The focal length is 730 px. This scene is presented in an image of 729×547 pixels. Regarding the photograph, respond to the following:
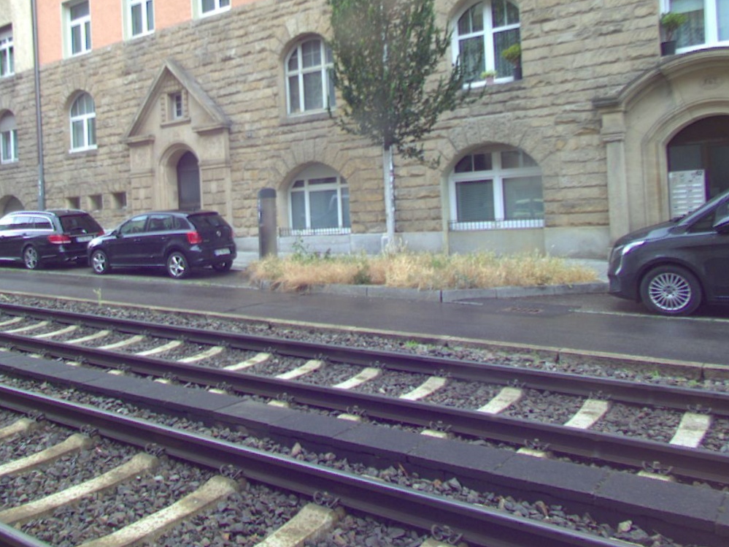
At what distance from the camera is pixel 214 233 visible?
15388 millimetres

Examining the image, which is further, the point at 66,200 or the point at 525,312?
the point at 66,200

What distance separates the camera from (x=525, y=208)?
54.7ft

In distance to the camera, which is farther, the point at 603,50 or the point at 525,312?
the point at 603,50

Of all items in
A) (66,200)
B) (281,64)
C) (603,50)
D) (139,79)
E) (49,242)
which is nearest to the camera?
(603,50)

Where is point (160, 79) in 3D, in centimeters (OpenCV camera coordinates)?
(-599, -555, 2057)

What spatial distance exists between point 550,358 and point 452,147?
475 cm

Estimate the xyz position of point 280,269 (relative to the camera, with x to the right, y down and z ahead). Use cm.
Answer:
(-159, -6, 1383)

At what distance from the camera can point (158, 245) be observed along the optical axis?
50.5 feet

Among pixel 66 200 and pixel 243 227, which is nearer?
pixel 243 227

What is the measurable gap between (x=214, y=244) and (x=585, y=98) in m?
7.98

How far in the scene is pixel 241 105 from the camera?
64.0 feet

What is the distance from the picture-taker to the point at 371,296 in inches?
491

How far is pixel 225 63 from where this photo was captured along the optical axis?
19.7 metres

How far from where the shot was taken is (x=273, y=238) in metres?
16.6

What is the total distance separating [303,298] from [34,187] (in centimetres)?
1614

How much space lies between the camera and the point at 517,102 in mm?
15935

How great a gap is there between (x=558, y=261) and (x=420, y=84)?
12.5ft

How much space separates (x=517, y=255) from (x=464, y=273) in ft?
6.13

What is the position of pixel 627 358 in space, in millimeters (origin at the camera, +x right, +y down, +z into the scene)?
(4871, 1536, 15283)

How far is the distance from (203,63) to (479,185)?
28.0 feet

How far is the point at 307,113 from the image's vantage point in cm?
1877

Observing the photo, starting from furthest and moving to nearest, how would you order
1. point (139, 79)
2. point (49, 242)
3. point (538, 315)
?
point (139, 79), point (49, 242), point (538, 315)
